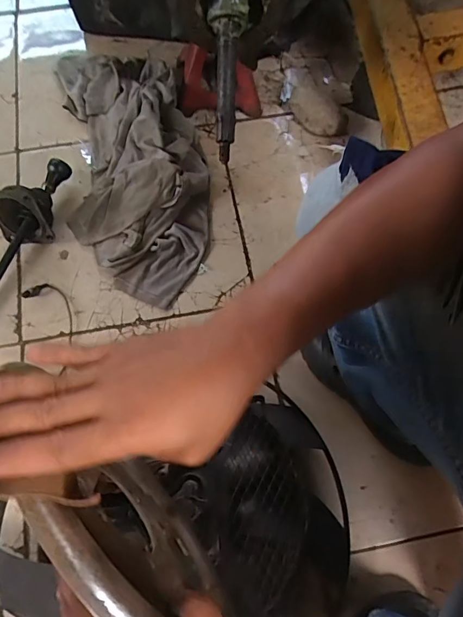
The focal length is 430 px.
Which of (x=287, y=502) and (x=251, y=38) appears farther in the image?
(x=251, y=38)

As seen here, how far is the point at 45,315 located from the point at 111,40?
62.3 cm

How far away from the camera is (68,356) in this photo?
0.943ft

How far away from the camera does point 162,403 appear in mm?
253

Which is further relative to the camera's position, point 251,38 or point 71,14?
point 71,14

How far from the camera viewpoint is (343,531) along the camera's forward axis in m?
0.583

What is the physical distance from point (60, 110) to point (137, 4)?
0.260 m

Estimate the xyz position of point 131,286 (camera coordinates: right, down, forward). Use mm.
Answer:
(-176, -39, 760)

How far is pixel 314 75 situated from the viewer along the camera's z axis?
2.982ft

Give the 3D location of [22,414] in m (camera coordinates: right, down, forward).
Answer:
(-0.123, 0.062, 0.253)

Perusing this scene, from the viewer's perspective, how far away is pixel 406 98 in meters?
0.669

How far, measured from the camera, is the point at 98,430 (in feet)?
0.821

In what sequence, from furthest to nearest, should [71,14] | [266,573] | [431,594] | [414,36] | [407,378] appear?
[71,14]
[414,36]
[431,594]
[266,573]
[407,378]

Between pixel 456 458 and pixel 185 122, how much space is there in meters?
0.745

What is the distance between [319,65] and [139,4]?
1.249ft

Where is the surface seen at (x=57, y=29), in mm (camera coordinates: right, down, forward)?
(-376, -606, 937)

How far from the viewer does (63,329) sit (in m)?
0.729

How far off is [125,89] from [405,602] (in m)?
0.954

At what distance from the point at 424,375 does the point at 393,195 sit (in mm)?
178

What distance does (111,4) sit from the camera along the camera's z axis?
86.7 centimetres

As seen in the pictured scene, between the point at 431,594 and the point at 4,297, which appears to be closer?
the point at 431,594

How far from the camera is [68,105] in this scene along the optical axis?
2.822 ft

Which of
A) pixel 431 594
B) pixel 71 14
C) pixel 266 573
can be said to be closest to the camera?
pixel 266 573
